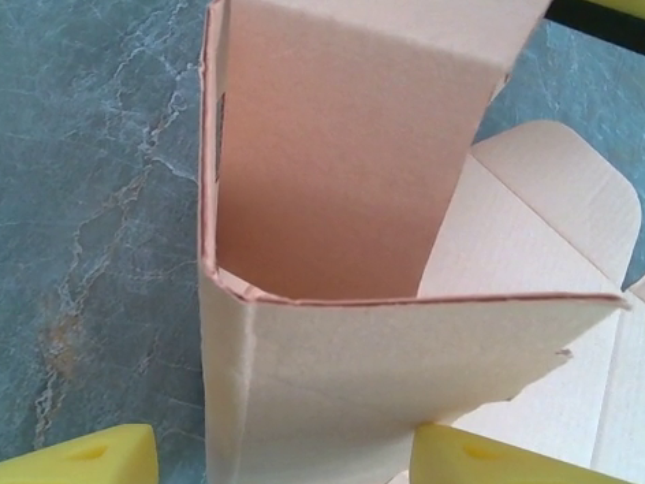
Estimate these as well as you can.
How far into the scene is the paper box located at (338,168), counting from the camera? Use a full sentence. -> The paper box located at (338,168) lies at roughly 0.073m from the camera.
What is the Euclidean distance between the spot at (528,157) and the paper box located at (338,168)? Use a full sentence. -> The vector from the spot at (528,157) to the paper box located at (338,168) has a length of 0.217m.
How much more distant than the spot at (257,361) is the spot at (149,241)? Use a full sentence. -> The depth gap between the spot at (257,361) and the farther spot at (149,241) is 0.087m.
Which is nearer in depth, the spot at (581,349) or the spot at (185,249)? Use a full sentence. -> From the camera's viewpoint, the closer of the spot at (581,349) and the spot at (185,249) is the spot at (185,249).
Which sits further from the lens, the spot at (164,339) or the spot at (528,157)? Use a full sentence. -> Of the spot at (528,157) and the spot at (164,339), the camera is farther from the spot at (528,157).
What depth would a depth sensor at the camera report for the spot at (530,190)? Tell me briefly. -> The depth of the spot at (530,190) is 0.255m.
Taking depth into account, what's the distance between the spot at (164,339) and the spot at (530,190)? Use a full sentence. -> Between the spot at (164,339) and the spot at (530,190), the distance is 0.184m.
